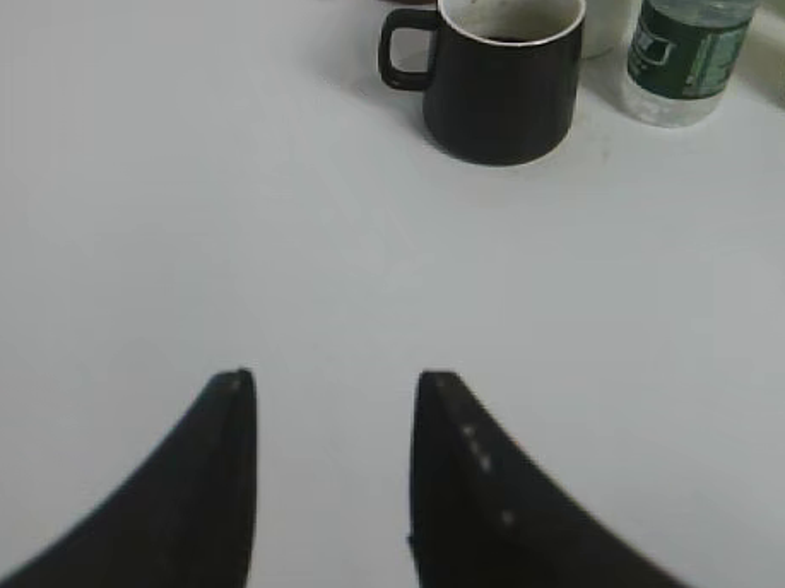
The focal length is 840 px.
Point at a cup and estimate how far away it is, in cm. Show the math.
Pixel: (496, 82)
Endpoints: (378, 48), (577, 71)
Span in pixels = sqrt((577 - 378)^2 + (71 - 48)^2) = 200 px
Physical span: about 11.4 cm
Distance from the camera = focal length * physical span / span in pixels = 840 * 11.4 / 200 = 47.9 cm
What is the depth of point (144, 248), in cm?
46.3
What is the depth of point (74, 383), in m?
0.41
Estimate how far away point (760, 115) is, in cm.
51.6
